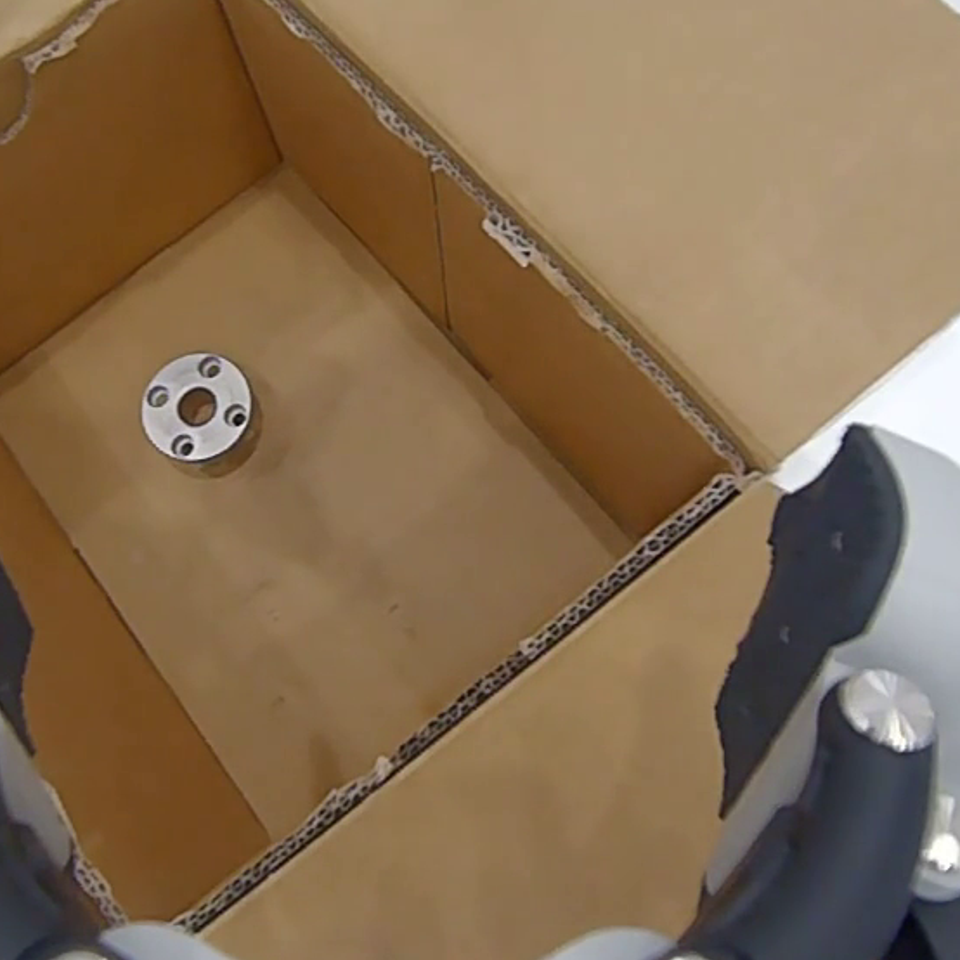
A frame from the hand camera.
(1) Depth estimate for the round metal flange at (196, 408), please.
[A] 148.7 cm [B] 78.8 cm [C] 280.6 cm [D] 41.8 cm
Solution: D
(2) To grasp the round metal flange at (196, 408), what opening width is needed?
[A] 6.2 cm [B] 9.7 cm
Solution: A
